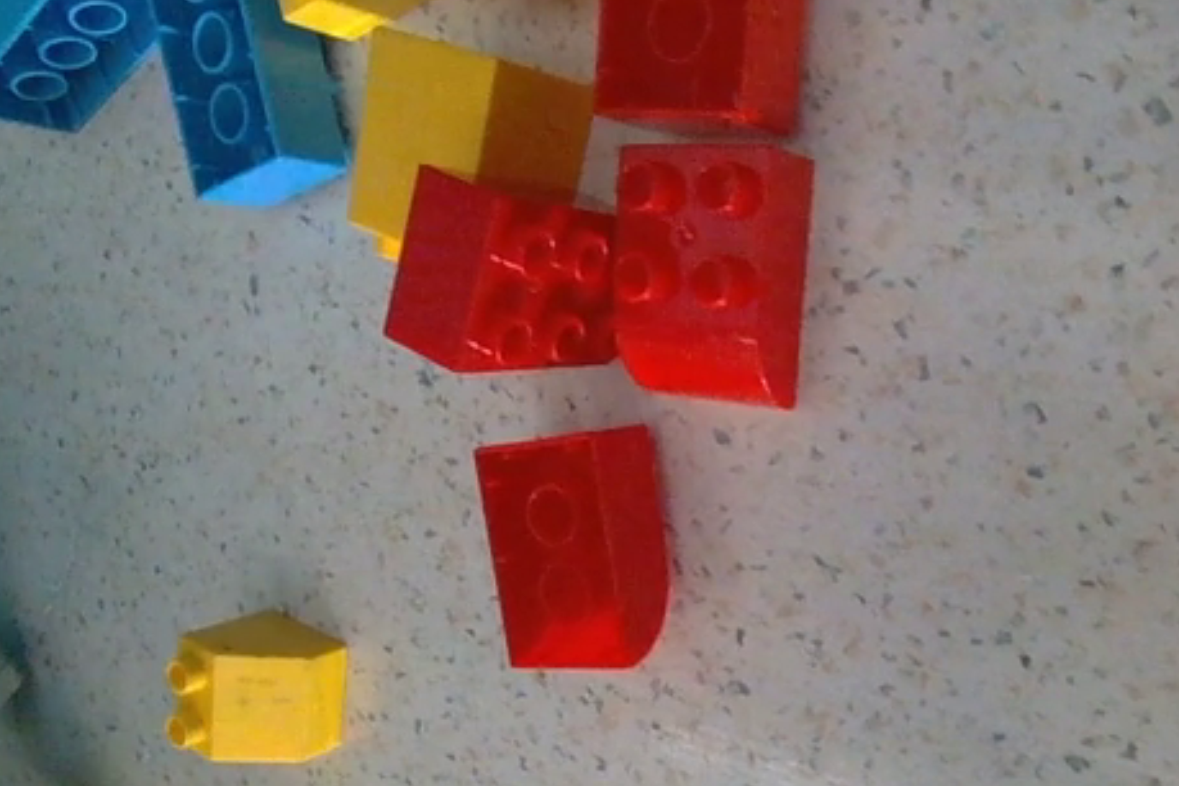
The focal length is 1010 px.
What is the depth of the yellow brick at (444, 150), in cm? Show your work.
True span ≈ 4.4 cm
Edge pixels: (357, 138), (581, 169)
Span in the image = √((581 - 357)² + (169 - 138)²) = 226 px
Depth = focal length · true span / span in the image = 1010 · 4.4 / 226 = 19.7 cm
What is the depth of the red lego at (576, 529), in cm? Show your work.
True span ≈ 4.6 cm
Edge pixels: (563, 438), (597, 667)
Span in the image = √((597 - 563)² + (667 - 438)²) = 232 px
Depth = focal length · true span / span in the image = 1010 · 4.6 / 232 = 20.0 cm
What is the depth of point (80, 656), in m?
0.337
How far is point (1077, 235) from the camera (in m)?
0.170
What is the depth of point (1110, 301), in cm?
16.9
